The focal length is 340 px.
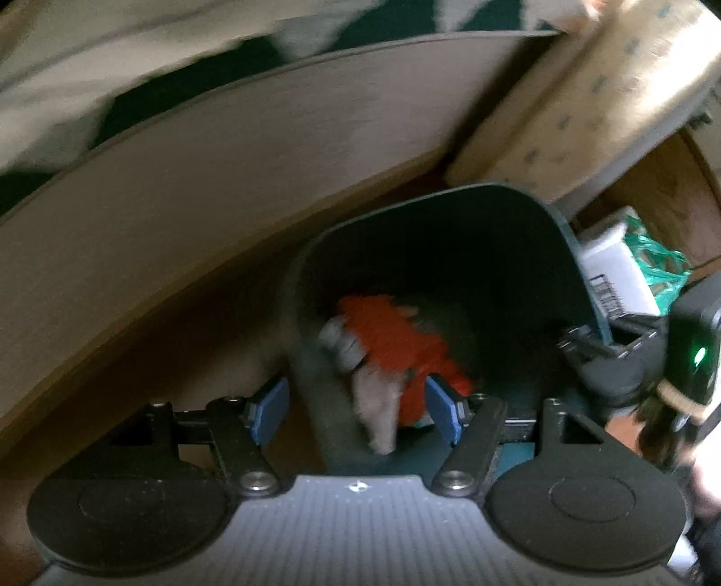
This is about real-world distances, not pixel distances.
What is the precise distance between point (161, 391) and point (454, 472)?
43.1 cm

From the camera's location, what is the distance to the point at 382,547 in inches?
1.71

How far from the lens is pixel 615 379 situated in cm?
15.6

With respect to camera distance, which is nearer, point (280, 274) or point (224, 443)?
point (224, 443)

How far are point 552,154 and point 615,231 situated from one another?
159mm

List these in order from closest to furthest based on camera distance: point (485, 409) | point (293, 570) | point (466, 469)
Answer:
point (293, 570) → point (466, 469) → point (485, 409)

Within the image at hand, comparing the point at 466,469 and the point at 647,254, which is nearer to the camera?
the point at 466,469

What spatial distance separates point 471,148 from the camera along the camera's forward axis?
0.501 m

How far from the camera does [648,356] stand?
15.8 centimetres

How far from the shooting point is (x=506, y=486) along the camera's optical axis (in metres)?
0.056

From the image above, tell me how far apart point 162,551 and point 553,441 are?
0.288ft

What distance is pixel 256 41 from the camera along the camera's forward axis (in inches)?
4.96

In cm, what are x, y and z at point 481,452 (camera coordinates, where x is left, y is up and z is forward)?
(-2.8, -3.6, 7.1)

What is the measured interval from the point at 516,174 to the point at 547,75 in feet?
0.590

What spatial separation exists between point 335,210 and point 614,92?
441 mm

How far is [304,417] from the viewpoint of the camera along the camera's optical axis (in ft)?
1.395

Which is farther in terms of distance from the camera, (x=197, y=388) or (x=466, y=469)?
(x=197, y=388)

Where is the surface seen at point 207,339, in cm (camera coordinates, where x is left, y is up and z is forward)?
(20.9, -5.0, 41.8)

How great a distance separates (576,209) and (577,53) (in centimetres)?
31.9

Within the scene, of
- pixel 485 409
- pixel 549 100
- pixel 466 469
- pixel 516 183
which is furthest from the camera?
pixel 516 183

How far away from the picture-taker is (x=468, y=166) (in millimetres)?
535

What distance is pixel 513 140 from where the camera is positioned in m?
0.428

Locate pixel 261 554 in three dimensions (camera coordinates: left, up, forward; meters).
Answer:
(0.016, -0.040, 0.040)
